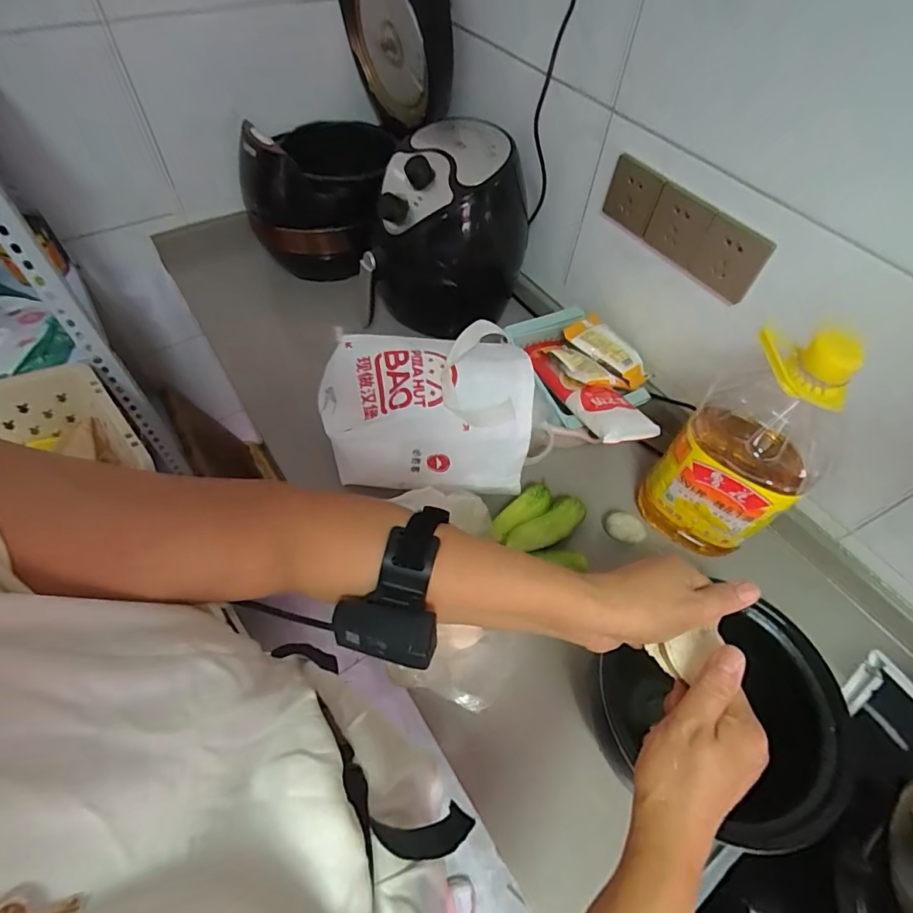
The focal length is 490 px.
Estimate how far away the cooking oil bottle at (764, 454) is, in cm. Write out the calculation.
Endpoints: (845, 329), (680, 544)
Actual span ~ 34.3 cm
Apparent span = sqrt((845 - 680)**2 + (544 - 329)**2) = 271 px
Distance = focal length * actual span / apparent span = 490 * 34.3 / 271 = 62.0 cm
